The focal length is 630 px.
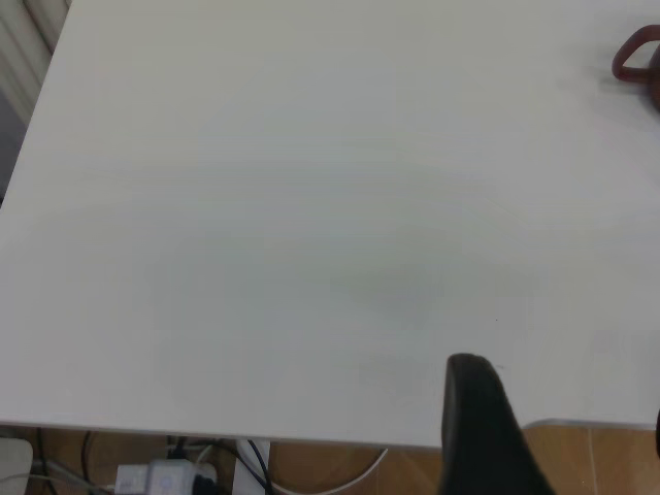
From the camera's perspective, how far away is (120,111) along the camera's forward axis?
57.4 cm

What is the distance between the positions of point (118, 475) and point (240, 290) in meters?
0.681

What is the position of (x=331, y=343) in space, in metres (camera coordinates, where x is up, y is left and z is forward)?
(-0.068, 0.004, 0.479)

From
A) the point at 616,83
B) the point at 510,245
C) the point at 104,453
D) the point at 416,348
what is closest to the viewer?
the point at 416,348

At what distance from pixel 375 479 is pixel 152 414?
758 mm

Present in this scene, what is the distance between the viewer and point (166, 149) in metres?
0.557

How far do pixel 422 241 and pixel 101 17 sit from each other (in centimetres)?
38.8

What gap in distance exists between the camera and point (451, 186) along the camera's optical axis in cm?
53.8

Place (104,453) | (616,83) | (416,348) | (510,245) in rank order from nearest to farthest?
(416,348)
(510,245)
(616,83)
(104,453)

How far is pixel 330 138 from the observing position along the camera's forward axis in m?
0.560

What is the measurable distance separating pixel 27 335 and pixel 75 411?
0.075 m

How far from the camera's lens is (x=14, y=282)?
0.504m

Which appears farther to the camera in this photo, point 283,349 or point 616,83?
point 616,83

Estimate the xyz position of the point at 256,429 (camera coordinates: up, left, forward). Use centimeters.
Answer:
(-12.4, 5.7, 45.1)

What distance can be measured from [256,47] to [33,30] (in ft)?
1.053

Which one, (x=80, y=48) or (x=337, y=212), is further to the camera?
(x=80, y=48)

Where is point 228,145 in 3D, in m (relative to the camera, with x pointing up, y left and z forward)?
(0.096, 0.096, 0.557)

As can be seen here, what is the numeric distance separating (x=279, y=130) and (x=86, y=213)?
17.9 cm

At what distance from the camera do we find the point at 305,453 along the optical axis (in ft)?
3.780

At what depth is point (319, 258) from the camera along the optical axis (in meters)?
0.510

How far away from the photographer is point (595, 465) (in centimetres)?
111.2

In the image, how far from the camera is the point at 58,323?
48.9 centimetres
